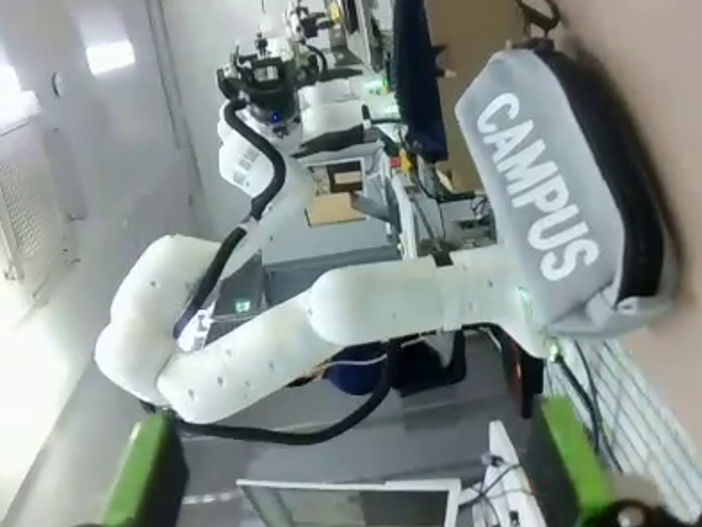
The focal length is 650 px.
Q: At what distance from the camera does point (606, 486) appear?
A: 0.10 m
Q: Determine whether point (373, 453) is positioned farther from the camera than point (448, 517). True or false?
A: true
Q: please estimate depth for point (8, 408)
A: 2.48 m
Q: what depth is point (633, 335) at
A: 0.41 m
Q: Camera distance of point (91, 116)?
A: 3.93 m
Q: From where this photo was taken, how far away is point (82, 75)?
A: 3.84 m
